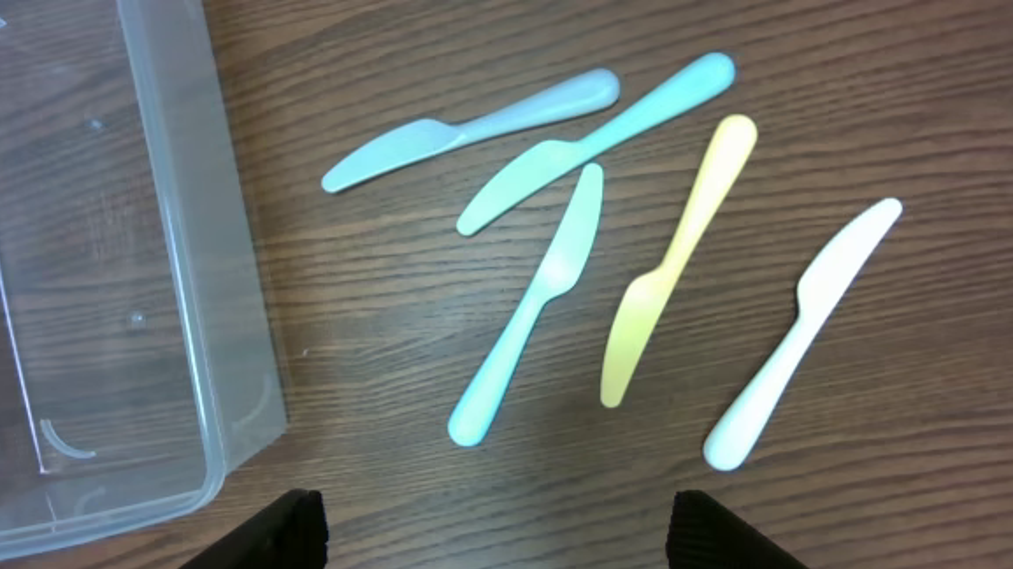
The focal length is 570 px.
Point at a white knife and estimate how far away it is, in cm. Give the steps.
Pixel: (829, 274)
Opposite edges: (711, 466), (876, 204)
Size in pixels = √((876 - 711)² + (466 - 204)²) = 310 px
True size ≈ 16.7 cm
Distance from the camera = focal length × true size / size in pixels = 570 × 16.7 / 310 = 30.7 cm
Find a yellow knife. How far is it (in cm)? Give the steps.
Pixel: (734, 137)
Opposite edges: (600, 390), (743, 116)
Size in pixels = √((743 - 600)² + (390 - 116)²) = 309 px
True size ≈ 16.8 cm
Distance from the camera = focal length × true size / size in pixels = 570 × 16.8 / 309 = 31.0 cm
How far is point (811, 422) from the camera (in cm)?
31.2
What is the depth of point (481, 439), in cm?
32.4
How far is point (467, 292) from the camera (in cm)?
32.6
